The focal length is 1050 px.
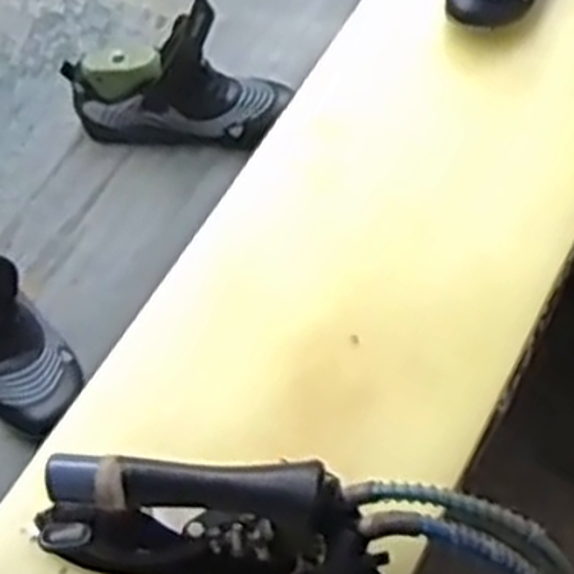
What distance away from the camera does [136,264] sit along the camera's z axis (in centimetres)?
88.3

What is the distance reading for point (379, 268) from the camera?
813 millimetres

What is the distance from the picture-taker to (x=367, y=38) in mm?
958

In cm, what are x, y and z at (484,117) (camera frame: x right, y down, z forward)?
(16.5, -13.9, 90.4)

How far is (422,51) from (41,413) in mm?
457

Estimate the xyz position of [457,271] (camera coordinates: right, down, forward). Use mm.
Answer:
(130, -11, 807)

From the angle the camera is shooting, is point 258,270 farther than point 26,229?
No

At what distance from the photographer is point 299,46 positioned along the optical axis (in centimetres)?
103.4

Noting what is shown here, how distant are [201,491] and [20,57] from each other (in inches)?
22.93

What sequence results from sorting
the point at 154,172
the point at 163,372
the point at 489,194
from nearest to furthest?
the point at 163,372 < the point at 489,194 < the point at 154,172

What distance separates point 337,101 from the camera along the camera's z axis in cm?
91.4

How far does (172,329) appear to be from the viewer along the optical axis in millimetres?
778

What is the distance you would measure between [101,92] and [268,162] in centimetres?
16.3

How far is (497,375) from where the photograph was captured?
2.452 feet

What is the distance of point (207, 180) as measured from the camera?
0.935 metres

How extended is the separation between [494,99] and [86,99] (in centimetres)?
34.8

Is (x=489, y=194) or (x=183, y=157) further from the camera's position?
(x=183, y=157)

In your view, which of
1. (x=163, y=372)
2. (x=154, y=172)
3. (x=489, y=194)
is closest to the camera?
(x=163, y=372)

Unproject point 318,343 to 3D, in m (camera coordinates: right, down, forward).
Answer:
(0.024, 0.042, 0.776)

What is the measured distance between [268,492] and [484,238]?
0.322m

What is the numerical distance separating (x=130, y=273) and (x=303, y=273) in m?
0.156

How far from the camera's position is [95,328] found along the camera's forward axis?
0.843 m
